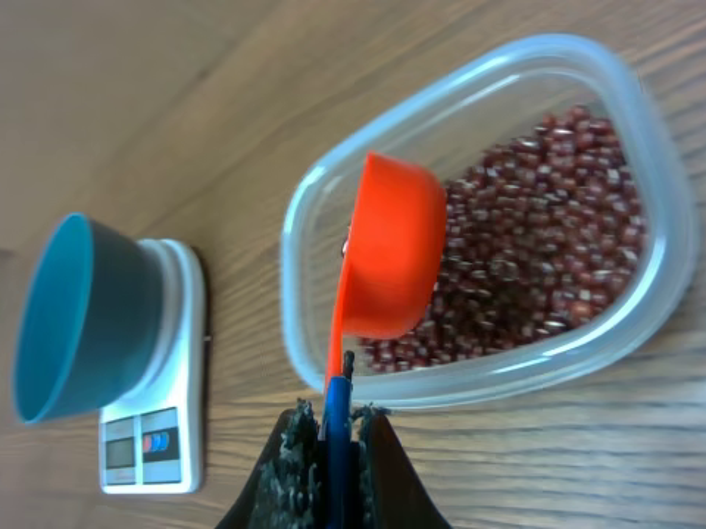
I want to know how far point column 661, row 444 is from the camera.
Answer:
6.9 in
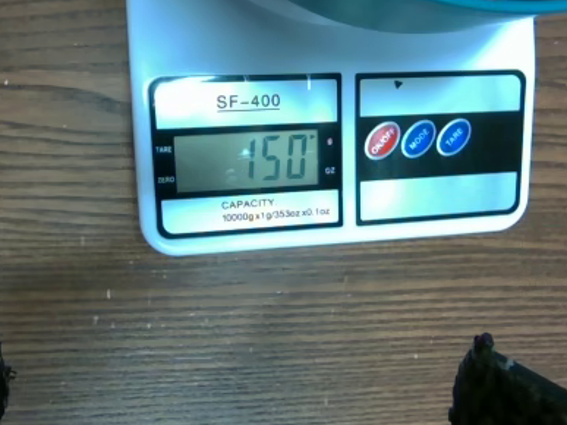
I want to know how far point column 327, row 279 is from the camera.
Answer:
7.8 in
